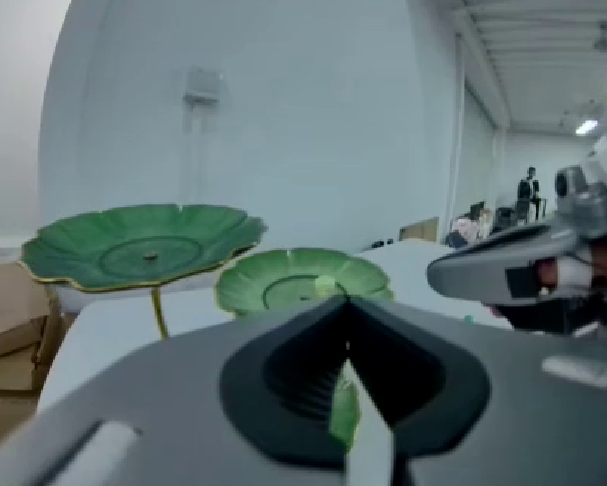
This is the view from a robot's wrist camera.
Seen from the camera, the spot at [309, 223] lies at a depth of 31.3 in.
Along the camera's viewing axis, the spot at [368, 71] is 28.4 in out.
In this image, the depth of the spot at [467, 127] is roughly 85.6 in.
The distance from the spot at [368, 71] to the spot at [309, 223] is 27.1 in.
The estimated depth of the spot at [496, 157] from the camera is 138.2 in.
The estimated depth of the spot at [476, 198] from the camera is 122.1 in.
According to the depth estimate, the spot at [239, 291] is 10.2 in from the camera.
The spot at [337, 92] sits 26.6 in from the camera.
